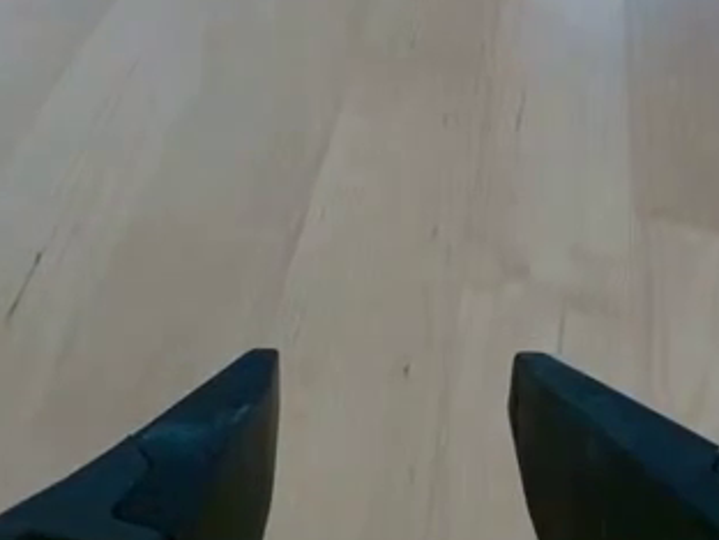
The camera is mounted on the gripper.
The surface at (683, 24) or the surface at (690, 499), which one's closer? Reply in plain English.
Depth-wise, of the surface at (690, 499) and the surface at (683, 24), the nearer is the surface at (690, 499).
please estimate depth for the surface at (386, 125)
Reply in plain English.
By my estimate, the surface at (386, 125) is 23.6 cm from the camera.
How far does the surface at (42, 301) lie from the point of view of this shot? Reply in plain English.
The picture puts the surface at (42, 301) at a depth of 18.6 cm.
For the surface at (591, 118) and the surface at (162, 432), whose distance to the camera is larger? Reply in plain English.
Of the surface at (591, 118) and the surface at (162, 432), the more distant from the viewpoint is the surface at (591, 118).
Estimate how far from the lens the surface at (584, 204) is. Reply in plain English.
The surface at (584, 204) sits 22.3 cm from the camera.
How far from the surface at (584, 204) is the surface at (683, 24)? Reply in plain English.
The surface at (683, 24) and the surface at (584, 204) sit about 10.8 cm from each other.
